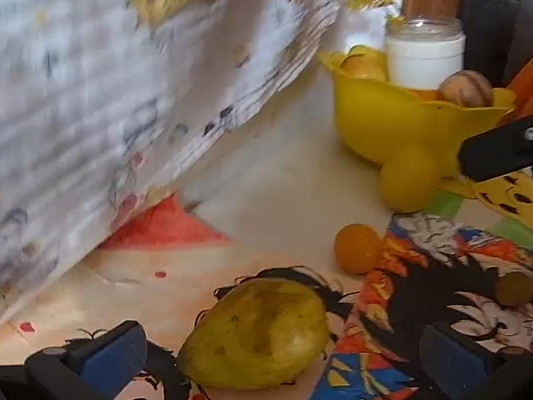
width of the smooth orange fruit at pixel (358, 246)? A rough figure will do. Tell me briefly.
Approximately 3cm.
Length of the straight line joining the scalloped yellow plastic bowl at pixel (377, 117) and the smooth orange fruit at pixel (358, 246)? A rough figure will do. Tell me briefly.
16cm
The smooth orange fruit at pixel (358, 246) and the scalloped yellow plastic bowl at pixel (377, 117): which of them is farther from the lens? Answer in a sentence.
The scalloped yellow plastic bowl is further away.
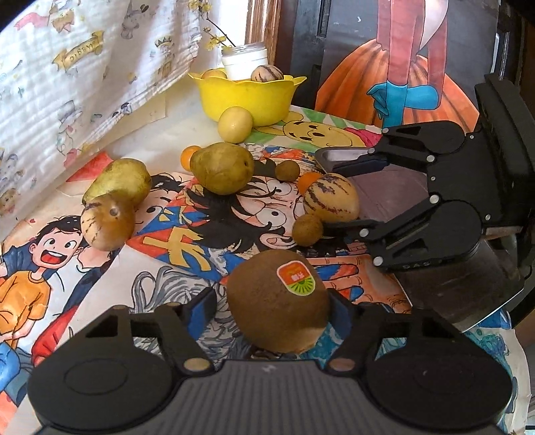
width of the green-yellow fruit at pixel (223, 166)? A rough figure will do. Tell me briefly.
Approximately 6cm.
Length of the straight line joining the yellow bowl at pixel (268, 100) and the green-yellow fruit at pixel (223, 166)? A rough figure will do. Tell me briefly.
21cm
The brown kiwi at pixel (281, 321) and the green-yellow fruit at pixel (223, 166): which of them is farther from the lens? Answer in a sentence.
The green-yellow fruit is further away.
